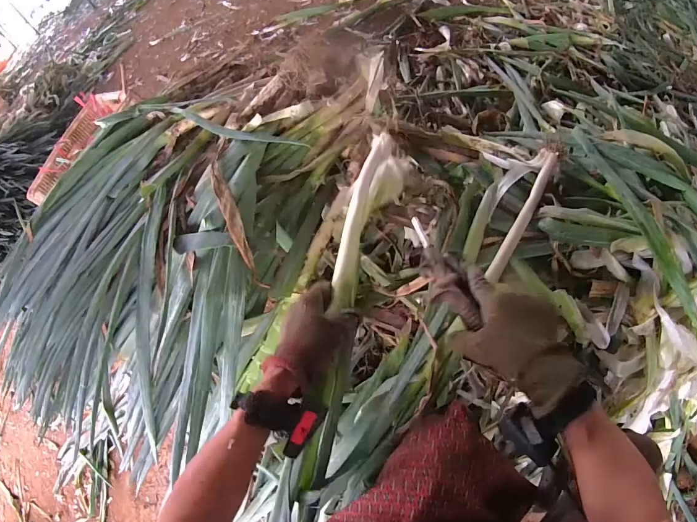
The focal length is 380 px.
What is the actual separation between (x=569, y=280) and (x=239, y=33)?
1932 mm

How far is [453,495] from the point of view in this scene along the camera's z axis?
12.55 inches

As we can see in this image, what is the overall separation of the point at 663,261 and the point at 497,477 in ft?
1.20

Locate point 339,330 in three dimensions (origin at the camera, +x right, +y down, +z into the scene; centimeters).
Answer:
(-1.0, 7.7, 42.0)

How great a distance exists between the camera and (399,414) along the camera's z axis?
48.6 centimetres

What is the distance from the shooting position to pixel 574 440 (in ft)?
0.92

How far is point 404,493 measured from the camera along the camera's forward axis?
33.5 centimetres

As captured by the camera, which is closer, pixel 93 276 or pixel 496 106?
pixel 93 276

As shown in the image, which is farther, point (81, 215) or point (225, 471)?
point (81, 215)

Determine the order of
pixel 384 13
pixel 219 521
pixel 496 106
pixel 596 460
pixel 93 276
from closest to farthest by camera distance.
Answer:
pixel 596 460 → pixel 219 521 → pixel 93 276 → pixel 496 106 → pixel 384 13

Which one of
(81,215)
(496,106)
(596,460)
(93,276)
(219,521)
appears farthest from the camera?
(496,106)

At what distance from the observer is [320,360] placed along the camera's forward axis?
40.1 cm

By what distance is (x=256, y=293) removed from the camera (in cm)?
61.7

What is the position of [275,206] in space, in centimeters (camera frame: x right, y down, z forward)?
(-12.9, -9.7, 66.5)

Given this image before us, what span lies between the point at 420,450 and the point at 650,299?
1.332 ft

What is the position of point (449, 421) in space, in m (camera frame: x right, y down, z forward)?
(0.110, 0.173, 0.378)

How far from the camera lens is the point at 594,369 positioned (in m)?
0.47

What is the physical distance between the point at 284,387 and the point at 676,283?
0.53 meters

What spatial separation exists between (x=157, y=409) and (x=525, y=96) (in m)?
1.16

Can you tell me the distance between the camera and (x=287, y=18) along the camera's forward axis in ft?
5.33

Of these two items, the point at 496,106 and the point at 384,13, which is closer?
the point at 496,106

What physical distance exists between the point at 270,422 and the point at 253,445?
0.03m

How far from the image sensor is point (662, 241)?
397 mm
